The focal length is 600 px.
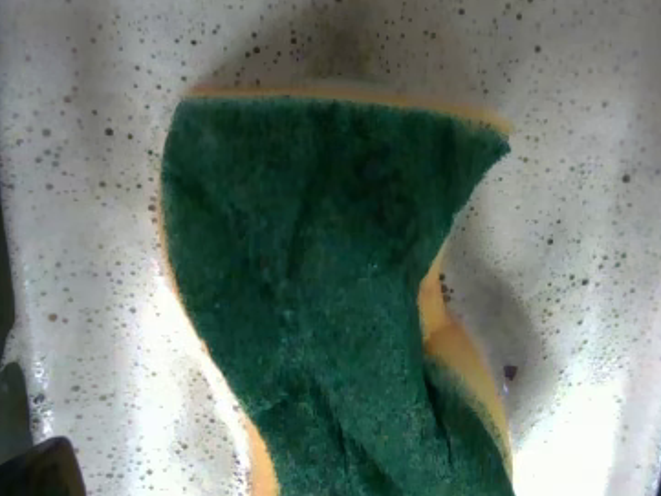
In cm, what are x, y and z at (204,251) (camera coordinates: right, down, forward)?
(-2.5, 0.1, 12.0)

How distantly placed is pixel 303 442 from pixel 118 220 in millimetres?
64

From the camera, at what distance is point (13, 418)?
0.471ft

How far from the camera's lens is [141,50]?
0.13 metres

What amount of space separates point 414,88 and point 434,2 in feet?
0.06

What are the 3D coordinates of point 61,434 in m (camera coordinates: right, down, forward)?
(-0.065, 0.045, 0.148)

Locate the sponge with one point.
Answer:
(343, 295)

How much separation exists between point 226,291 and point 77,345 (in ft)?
0.15

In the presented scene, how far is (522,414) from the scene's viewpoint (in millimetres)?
166

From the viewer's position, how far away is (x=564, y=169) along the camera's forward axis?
5.88 inches

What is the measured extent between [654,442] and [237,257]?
0.14 metres

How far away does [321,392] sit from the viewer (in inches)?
4.94

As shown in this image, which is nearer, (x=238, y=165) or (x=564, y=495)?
(x=238, y=165)

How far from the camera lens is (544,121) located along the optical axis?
0.14 metres

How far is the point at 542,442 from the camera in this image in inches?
6.66

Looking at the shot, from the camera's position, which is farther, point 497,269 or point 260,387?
point 497,269

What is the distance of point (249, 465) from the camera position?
0.16 m

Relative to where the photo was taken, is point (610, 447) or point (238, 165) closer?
point (238, 165)
